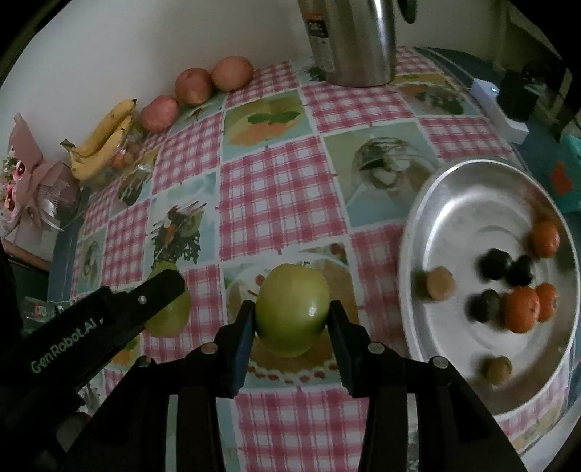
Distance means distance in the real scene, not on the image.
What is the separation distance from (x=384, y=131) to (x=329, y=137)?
0.209 feet

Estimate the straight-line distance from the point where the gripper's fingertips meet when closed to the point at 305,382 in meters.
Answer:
0.077

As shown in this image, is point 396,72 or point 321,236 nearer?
point 321,236

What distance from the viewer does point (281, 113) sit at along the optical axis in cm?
25.5

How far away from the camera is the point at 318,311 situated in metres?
0.101

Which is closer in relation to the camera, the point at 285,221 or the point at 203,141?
the point at 285,221

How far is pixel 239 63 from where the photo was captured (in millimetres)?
271

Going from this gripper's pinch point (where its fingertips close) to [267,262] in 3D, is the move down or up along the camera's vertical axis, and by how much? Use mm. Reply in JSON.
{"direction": "up", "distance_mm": 25}

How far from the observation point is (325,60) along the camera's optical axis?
0.738ft

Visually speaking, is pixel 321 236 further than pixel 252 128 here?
No

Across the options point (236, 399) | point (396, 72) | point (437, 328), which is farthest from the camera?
point (396, 72)

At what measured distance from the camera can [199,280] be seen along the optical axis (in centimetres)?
21.2

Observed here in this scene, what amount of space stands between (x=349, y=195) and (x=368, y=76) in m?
0.198

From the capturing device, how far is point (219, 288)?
0.667ft

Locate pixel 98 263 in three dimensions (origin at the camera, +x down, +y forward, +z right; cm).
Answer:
(2.4, 28.1, -33.2)

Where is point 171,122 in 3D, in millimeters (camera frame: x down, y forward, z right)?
(-241, 330, -224)

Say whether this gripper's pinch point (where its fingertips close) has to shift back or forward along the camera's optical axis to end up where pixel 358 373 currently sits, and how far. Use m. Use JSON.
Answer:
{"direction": "back", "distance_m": 0.065}

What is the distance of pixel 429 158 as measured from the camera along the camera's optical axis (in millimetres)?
184

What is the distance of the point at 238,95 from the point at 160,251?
0.912 feet

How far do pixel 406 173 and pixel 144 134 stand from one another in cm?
48.4

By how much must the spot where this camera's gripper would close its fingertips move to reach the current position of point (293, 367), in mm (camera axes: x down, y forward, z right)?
(60, 35, 2)

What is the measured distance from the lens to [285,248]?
0.197m

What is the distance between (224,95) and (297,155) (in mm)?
236

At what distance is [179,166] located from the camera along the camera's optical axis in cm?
27.7

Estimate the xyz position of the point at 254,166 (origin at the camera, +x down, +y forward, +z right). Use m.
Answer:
(-0.093, 0.237, -0.040)

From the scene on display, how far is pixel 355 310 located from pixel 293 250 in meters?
0.074

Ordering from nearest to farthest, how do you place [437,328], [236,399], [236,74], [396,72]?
[437,328]
[236,399]
[396,72]
[236,74]
